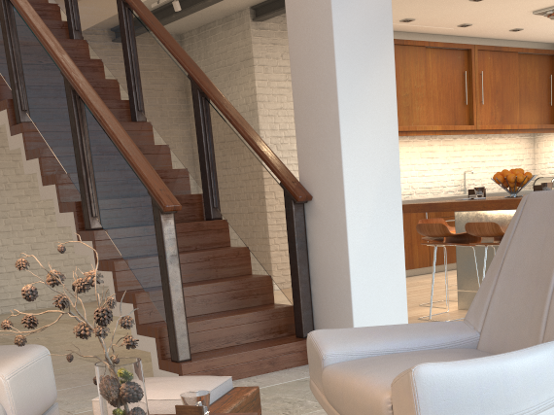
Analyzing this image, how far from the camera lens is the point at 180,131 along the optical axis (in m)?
6.57

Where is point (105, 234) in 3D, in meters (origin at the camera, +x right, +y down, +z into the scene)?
(-1.10, 0.19, 5.71)

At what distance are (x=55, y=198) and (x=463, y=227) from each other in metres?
3.24

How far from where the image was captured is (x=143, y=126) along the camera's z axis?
7007 millimetres

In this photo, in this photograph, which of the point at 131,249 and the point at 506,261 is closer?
the point at 506,261

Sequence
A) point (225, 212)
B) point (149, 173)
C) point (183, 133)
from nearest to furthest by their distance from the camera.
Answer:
point (149, 173), point (225, 212), point (183, 133)

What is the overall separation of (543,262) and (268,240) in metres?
2.87

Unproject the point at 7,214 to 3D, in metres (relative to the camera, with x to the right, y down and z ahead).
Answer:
(-2.96, 0.11, 9.89)

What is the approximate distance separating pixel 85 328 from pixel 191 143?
4.34 meters

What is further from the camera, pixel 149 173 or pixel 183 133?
pixel 183 133

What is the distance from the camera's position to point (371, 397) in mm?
2687

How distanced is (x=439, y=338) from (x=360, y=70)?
229 cm

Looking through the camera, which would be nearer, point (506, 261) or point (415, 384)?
point (415, 384)

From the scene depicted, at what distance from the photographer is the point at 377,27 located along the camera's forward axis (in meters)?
5.28

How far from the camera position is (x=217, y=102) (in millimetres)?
6010

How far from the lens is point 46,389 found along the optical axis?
349 centimetres

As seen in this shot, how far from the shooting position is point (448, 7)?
30.6 ft

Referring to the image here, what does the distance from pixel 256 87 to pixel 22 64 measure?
3791 mm

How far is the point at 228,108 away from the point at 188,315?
1430mm

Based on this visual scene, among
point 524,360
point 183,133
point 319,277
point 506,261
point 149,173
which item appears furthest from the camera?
point 183,133

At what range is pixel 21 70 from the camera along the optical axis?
6.50m

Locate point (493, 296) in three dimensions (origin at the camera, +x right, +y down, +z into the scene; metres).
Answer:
(0.83, 0.33, 3.25)

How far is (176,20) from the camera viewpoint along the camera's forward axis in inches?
411
